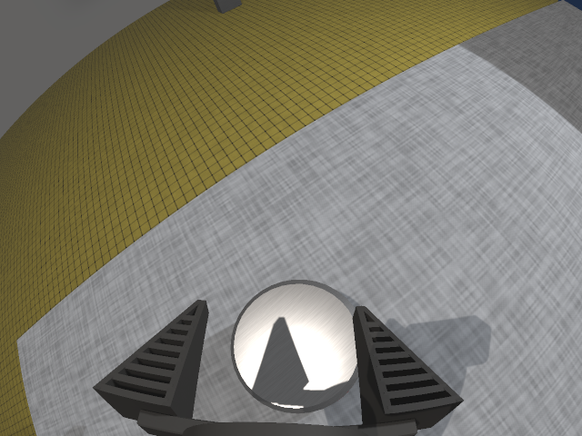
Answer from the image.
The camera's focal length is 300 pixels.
[request] Give me the range from the camera to the point at [236, 161]. Roughly is fine. Use a full sentence.
[reply] The picture puts the point at [236, 161] at a depth of 136 centimetres.
[request] Distance between the point at [574, 121] and the can at [296, 346] please
Roughly is fine. Use a full sentence.
[reply] From the point at [574, 121] to the can at [296, 346] it is 38 centimetres.
[request] depth of the can at [296, 346]
Roughly is fine. Use a full sentence.
[reply] From the look of it, the can at [296, 346] is 17 centimetres from the camera.
[request] Estimate how far from the lens the point at [443, 364] is. Roughly is fine. Tell me briefly.
[reply] The point at [443, 364] sits 17 centimetres from the camera.
[request] Tell me how far into the scene the point at [320, 337] sits, measured from the camera. Roughly is fine. Tell me briefly.
[reply] The point at [320, 337] sits 17 centimetres from the camera.
[request] Which lies at the greater depth: the point at [330, 336] or the point at [574, 121]? Use a full sentence.
[reply] Between the point at [330, 336] and the point at [574, 121], the one lying at greater depth is the point at [574, 121].
[request] 9 centimetres: is the point at [457, 278] farther than that from the camera? Yes or no?
[reply] Yes.
[request] Please estimate how far the point at [330, 336] lies from the point at [457, 278]. Roughly is fine. Use a full sentence.
[reply] The real-world distance between the point at [330, 336] and the point at [457, 278] is approximately 11 centimetres.
